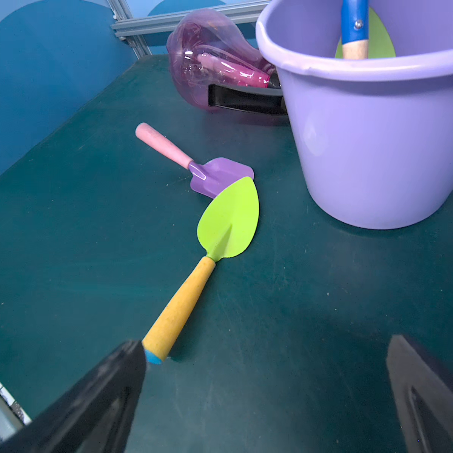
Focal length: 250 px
State the distance between the gripper fingertips and the pink handle at <147, 133>. [millimeters] No need to be exact. Answer: 377 millimeters
Give the distance from the end effector fingertips to the purple shovel at <220, 172>. [millimeters] No need to be exact. Answer: 309 millimeters
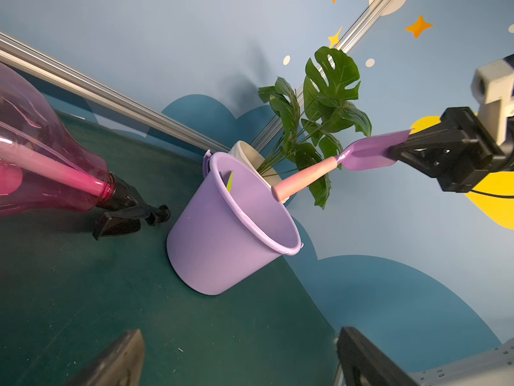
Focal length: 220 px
State the distance between the gripper fingertips and the lilac plastic bucket at <233, 231>. [millimeters] No need to be exact. Answer: 203 millimeters
Give the distance from the end effector fingertips to the pink handle at <299, 180>. [millimeters] No need to be exact. Answer: 224 millimeters
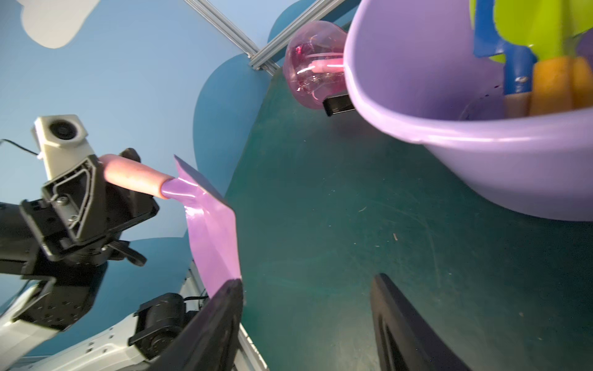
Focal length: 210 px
State the distance between the gripper fingertips and the pink handle at <126, 173>. [millimeters] No need to be exact. Answer: 200 millimeters
